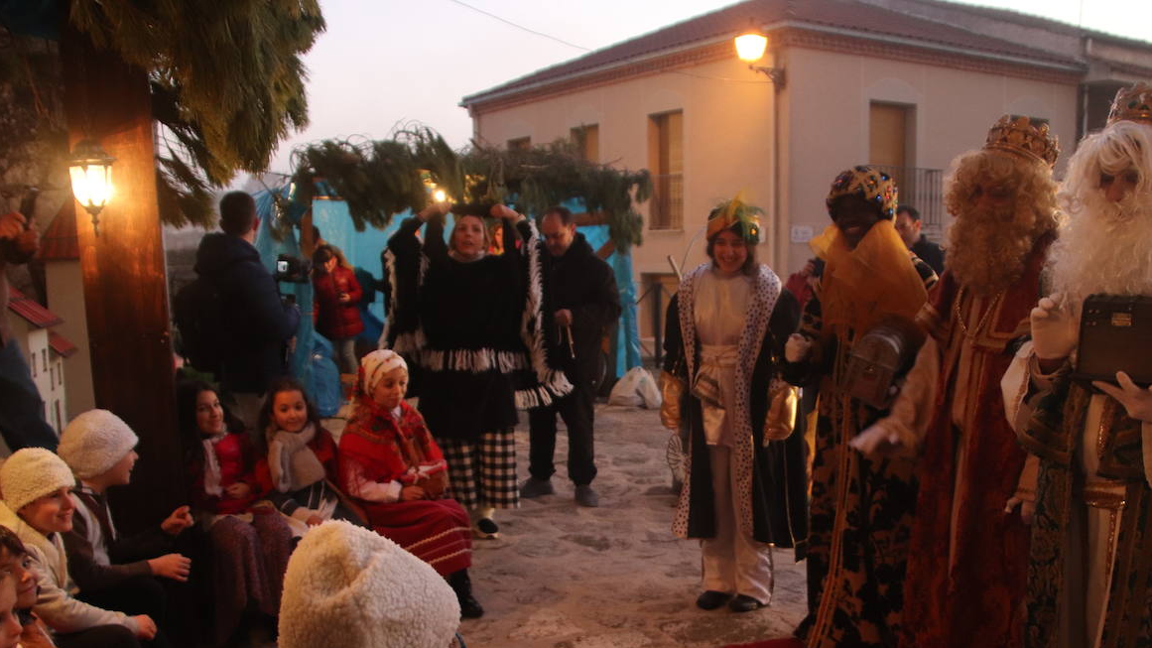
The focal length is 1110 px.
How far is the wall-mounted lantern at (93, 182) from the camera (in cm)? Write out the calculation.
Opposite edges: (93, 140), (97, 235)
True size: about 38.2 cm
Apparent size = sqrt((97 - 93)^2 + (235 - 140)^2) = 95 px
Distance from the camera = focal length * true size / apparent size = 1110 * 38.2 / 95 = 446.3 cm
